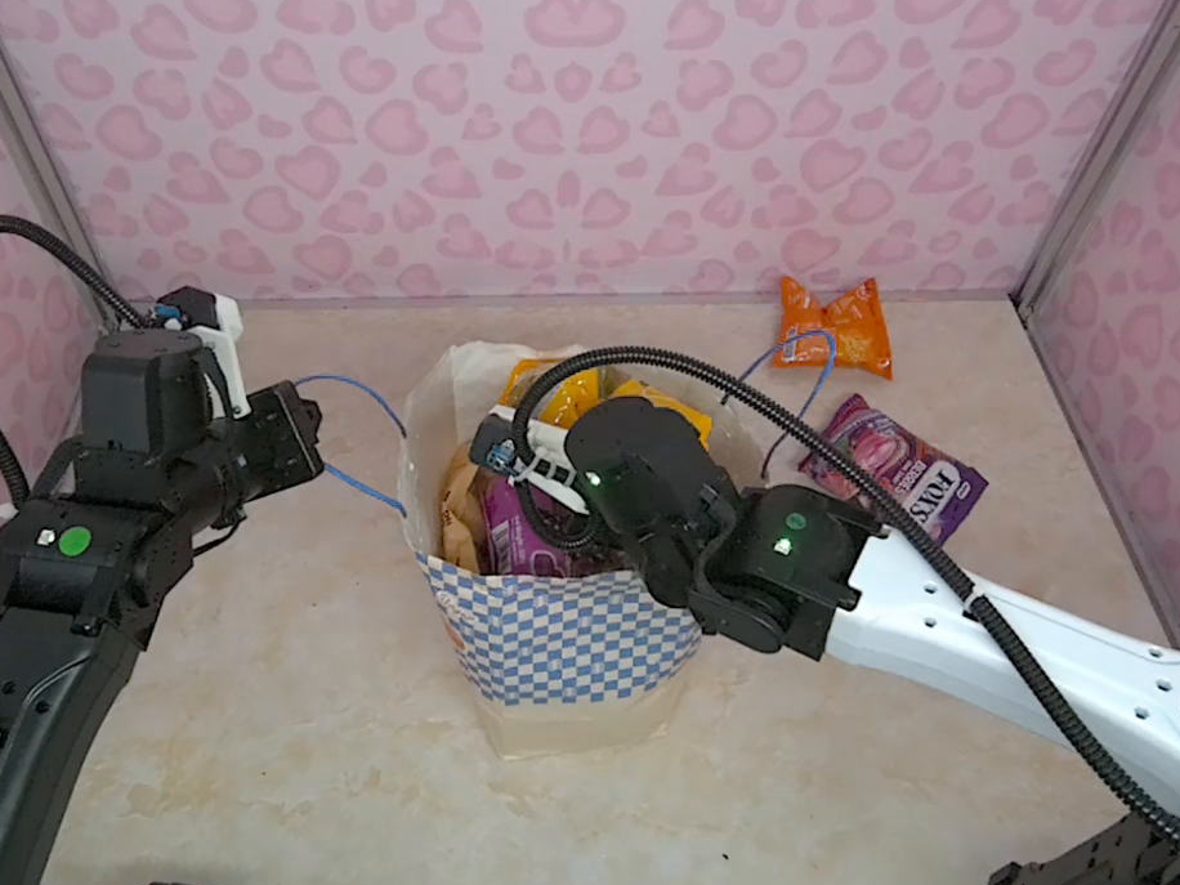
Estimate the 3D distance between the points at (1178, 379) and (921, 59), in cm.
43.5
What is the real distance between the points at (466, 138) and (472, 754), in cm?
64.6
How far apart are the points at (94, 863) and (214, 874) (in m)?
0.103
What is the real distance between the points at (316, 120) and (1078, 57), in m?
0.818
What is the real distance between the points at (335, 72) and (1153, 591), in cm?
102.9
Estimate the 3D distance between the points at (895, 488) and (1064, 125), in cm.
45.8
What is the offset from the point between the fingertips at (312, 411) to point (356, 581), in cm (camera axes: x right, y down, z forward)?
-0.9, 18.0, 25.0
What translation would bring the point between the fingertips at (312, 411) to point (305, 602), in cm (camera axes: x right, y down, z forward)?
-5.7, 19.7, 23.5
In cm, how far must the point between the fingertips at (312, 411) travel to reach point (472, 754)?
36.3
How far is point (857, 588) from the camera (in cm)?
48.9
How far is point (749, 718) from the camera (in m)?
0.894
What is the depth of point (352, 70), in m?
1.018
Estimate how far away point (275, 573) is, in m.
0.986
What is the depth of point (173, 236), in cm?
117.6
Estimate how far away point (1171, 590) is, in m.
1.028
